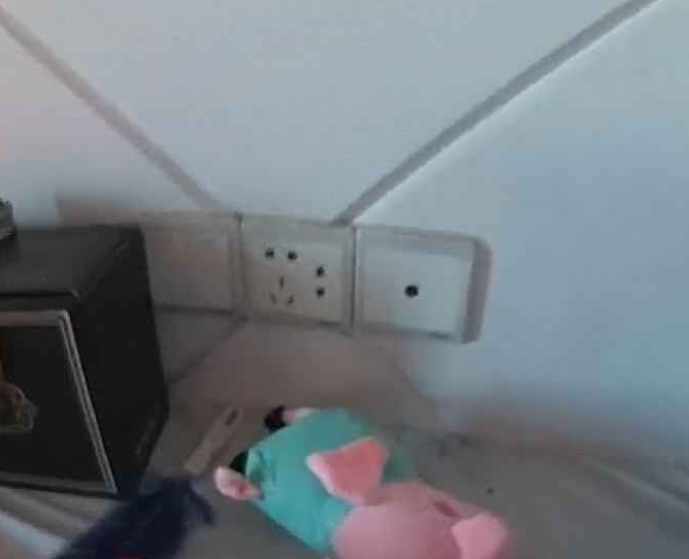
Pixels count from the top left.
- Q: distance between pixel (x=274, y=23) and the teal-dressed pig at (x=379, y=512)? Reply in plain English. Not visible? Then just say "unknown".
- The straight-line distance between pixel (x=274, y=23) and the teal-dressed pig at (x=379, y=512) is 11.9 inches.
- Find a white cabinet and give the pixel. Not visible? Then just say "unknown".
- unknown
